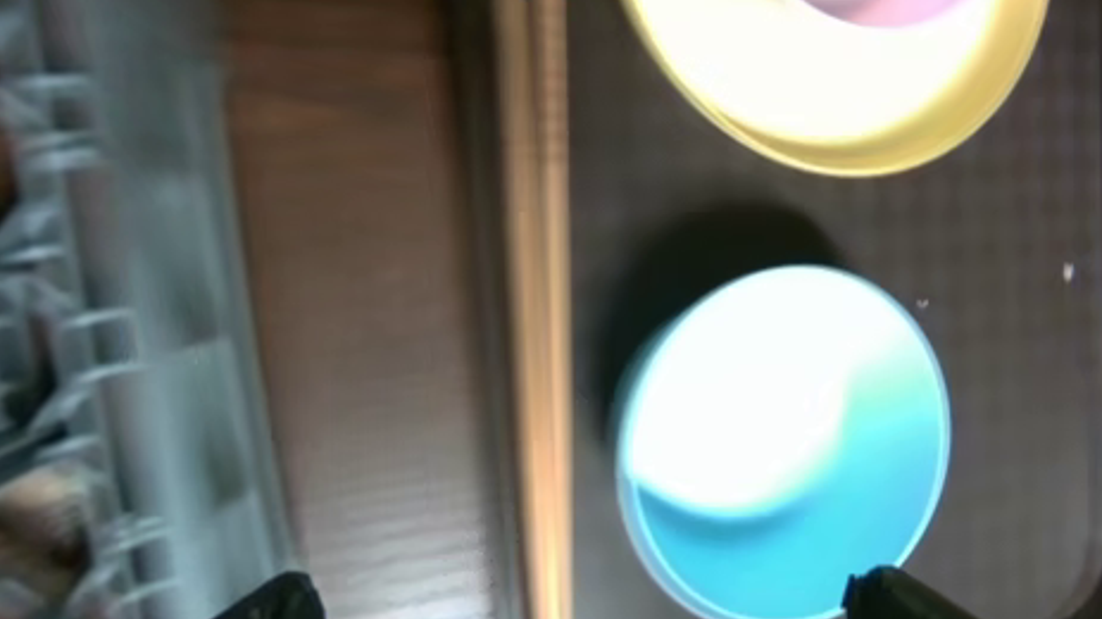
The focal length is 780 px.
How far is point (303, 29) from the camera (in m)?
0.246
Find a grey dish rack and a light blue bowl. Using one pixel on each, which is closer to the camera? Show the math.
Grey dish rack: at (60, 372), depth ≈ 22.5 cm
Light blue bowl: at (753, 563), depth ≈ 28.3 cm
Compare the depths: 22.5 < 28.3
Answer: grey dish rack
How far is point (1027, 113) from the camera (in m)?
0.328
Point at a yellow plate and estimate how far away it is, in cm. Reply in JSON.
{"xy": [848, 98], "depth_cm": 29.9}
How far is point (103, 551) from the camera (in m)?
0.236
